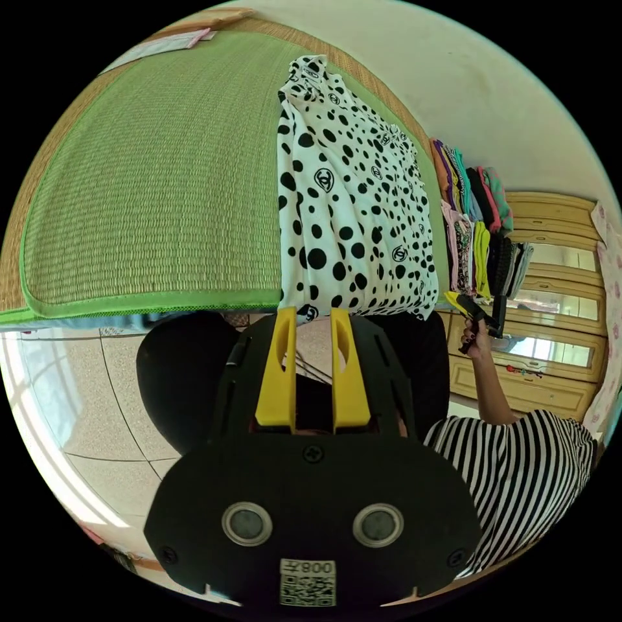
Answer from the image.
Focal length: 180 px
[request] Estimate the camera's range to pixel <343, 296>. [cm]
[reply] 26.5cm or so.
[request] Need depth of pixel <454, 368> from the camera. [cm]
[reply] Close to 134.9cm.
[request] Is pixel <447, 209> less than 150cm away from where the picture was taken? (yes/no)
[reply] Yes
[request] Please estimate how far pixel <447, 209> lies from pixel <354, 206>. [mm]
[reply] Best guess: 781mm.
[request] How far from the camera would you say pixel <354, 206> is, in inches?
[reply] 11.3in.
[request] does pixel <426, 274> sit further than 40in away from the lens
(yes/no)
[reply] No
